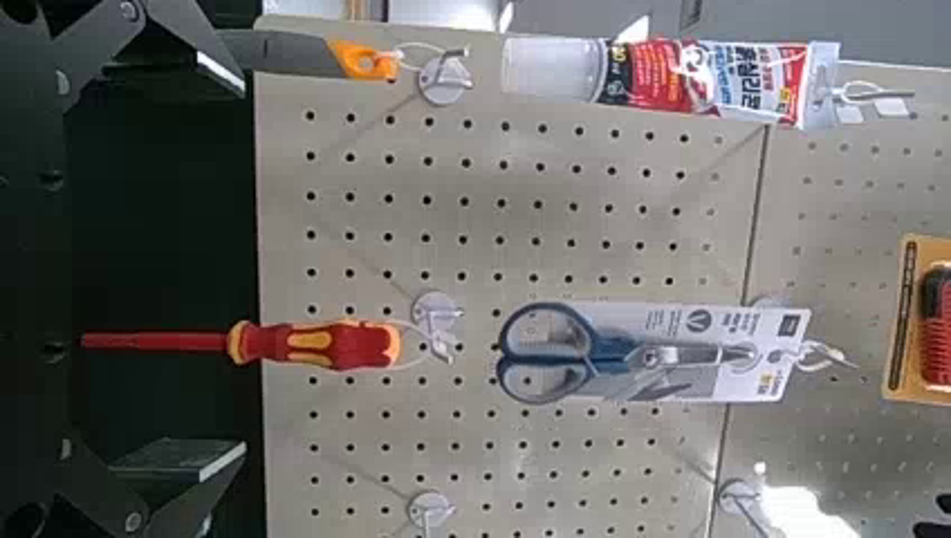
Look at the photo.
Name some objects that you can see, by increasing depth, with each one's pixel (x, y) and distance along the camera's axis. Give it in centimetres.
1. silicone sealant tube: [786, 84], 29.2 cm
2. orange handled tool: [339, 344], 29.3 cm
3. metal pegboard hook: [848, 99], 30.8 cm
4. blue handled scissors: [555, 339], 31.4 cm
5. metal pegboard hook: [445, 79], 35.5 cm
6. metal pegboard hook: [434, 312], 38.6 cm
7. metal pegboard hook: [429, 509], 41.3 cm
8. metal pegboard hook: [734, 496], 44.7 cm

